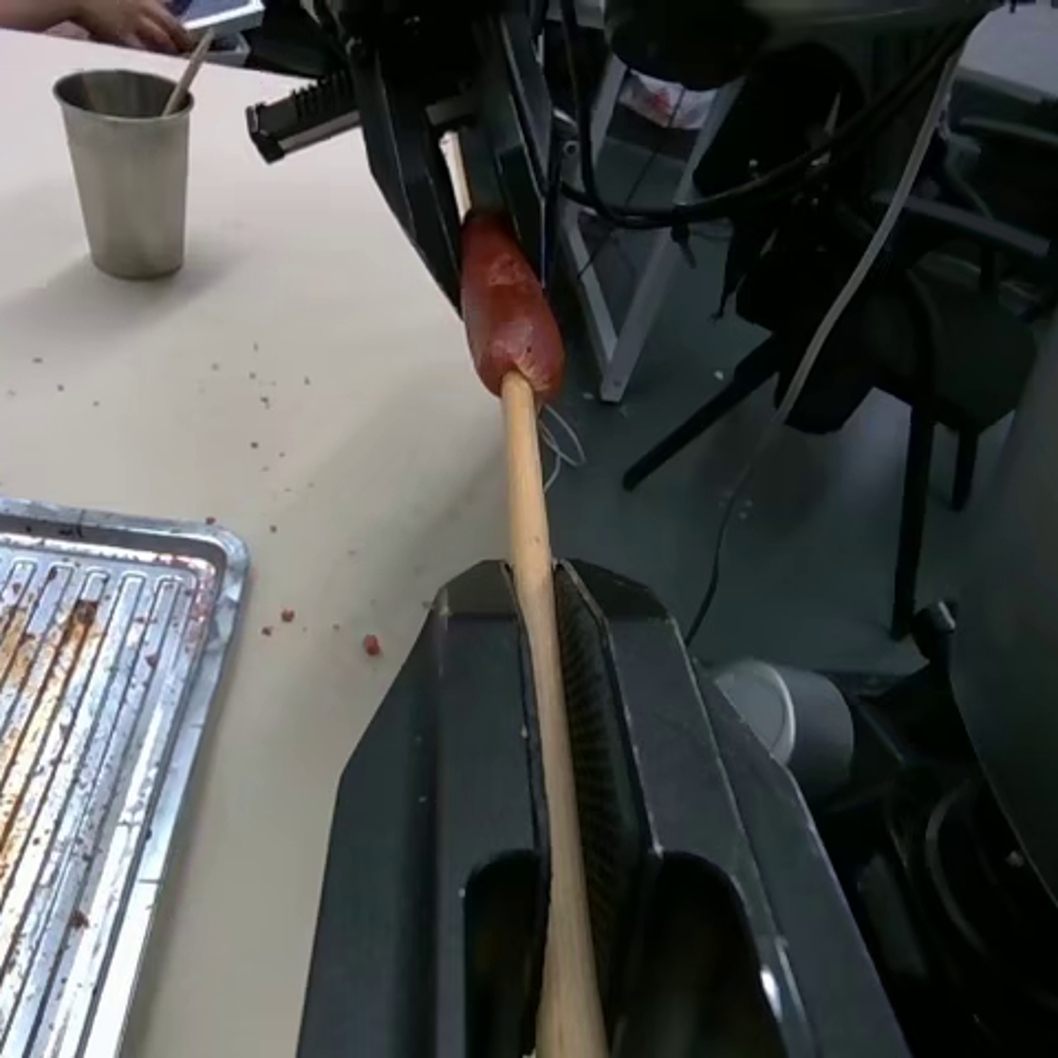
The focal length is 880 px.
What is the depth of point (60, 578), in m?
0.293
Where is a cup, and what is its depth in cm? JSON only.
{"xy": [131, 164], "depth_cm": 40.4}
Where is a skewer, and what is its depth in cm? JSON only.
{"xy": [525, 472], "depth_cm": 11.7}
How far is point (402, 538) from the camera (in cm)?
34.8
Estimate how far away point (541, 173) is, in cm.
19.4
